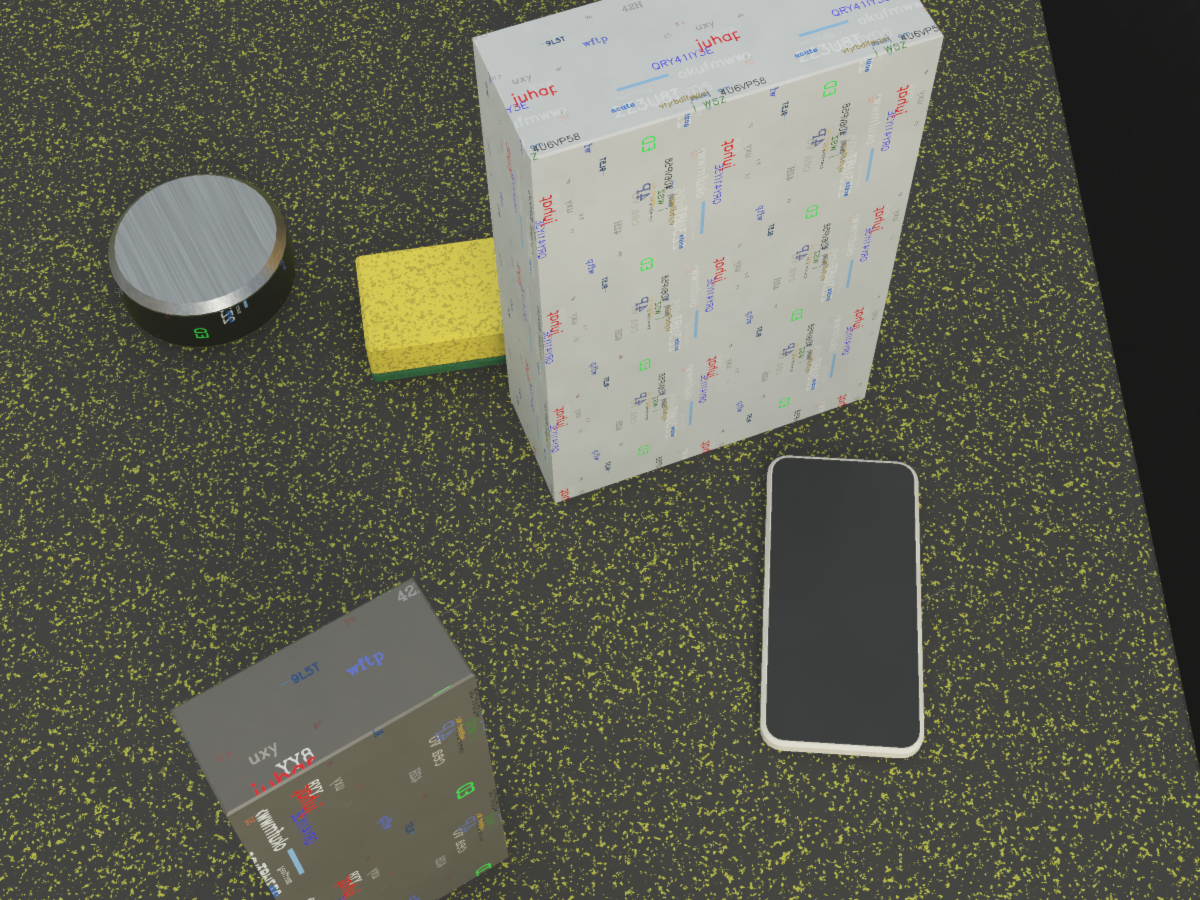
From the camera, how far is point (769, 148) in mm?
632

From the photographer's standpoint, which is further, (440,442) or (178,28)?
(178,28)

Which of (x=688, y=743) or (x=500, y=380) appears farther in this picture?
(x=500, y=380)

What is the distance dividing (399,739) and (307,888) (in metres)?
0.091

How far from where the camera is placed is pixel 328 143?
90.5cm

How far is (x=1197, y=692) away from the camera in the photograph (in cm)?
126.0

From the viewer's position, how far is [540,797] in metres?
0.722

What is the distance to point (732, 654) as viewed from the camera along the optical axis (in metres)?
0.754

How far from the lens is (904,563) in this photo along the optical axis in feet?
2.515

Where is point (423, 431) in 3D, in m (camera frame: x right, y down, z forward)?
(-0.083, -0.009, 0.814)

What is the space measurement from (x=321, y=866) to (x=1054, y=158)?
52.9 cm

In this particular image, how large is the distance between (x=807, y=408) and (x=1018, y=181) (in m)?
0.184

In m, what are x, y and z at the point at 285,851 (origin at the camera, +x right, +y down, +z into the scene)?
(-0.104, 0.132, 0.574)

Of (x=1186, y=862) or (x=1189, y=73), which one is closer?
(x=1186, y=862)

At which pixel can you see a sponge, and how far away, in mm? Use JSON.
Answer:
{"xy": [431, 309], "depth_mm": 815}

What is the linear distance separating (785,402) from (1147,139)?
67.9 centimetres

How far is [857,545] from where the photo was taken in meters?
0.771

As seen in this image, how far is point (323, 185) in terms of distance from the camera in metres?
0.891
